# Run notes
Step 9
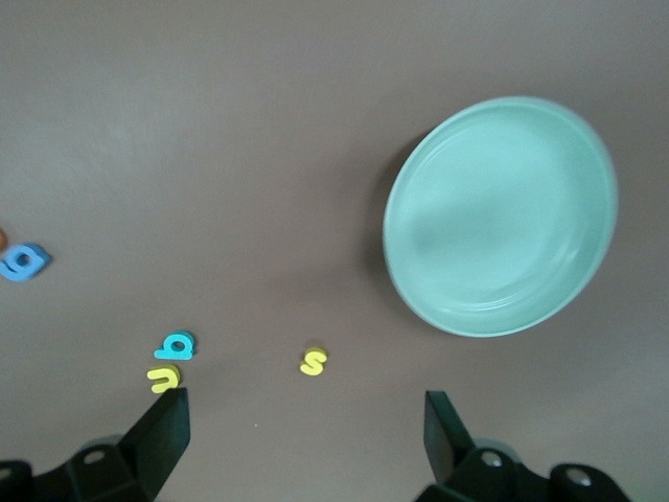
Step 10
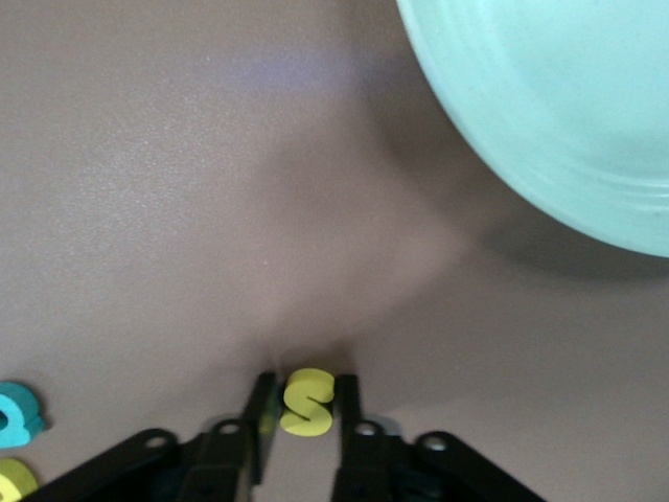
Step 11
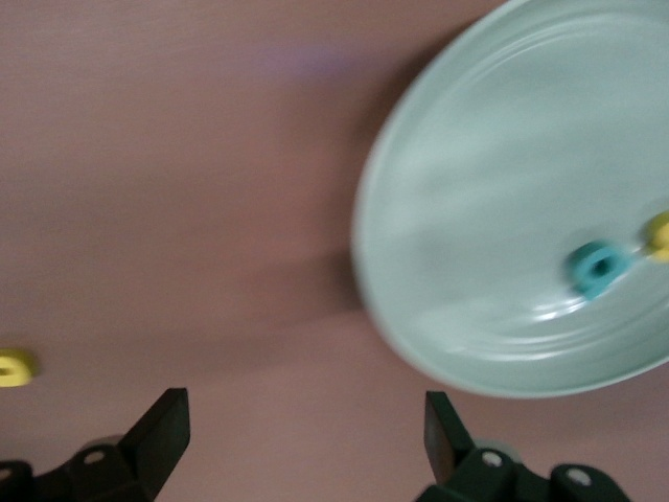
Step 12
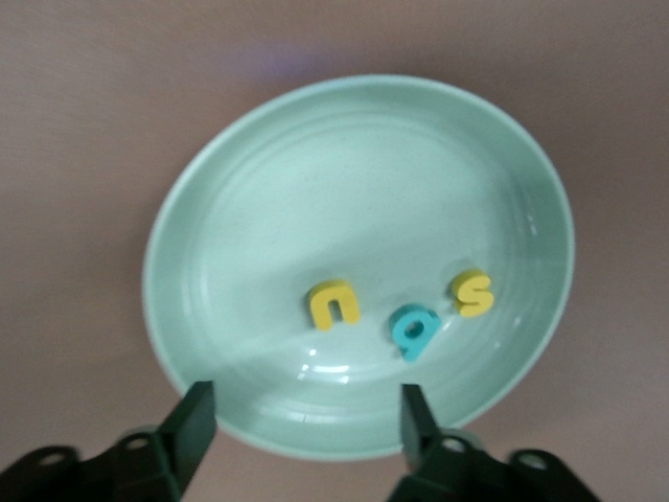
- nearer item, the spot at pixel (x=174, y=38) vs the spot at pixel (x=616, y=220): the spot at pixel (x=174, y=38)
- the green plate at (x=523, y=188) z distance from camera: 18.6 cm
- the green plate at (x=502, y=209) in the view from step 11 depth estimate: 19.3 cm
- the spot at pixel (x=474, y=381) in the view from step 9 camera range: 39.8 cm
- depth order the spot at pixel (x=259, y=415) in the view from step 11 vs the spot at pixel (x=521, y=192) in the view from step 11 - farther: the spot at pixel (x=259, y=415) in the view from step 11
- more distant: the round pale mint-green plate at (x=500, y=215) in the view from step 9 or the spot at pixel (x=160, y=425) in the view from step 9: the round pale mint-green plate at (x=500, y=215) in the view from step 9
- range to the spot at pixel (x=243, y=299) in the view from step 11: 22.1 cm
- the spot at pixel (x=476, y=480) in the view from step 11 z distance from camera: 9.7 cm
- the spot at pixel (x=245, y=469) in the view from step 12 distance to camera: 25.8 cm
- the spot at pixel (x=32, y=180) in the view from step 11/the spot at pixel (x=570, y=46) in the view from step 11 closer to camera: the spot at pixel (x=570, y=46) in the view from step 11
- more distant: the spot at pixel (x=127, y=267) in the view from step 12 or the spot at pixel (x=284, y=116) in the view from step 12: the spot at pixel (x=127, y=267) in the view from step 12
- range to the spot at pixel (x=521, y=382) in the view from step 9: 40.4 cm
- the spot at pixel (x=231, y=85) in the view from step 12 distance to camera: 16.6 cm
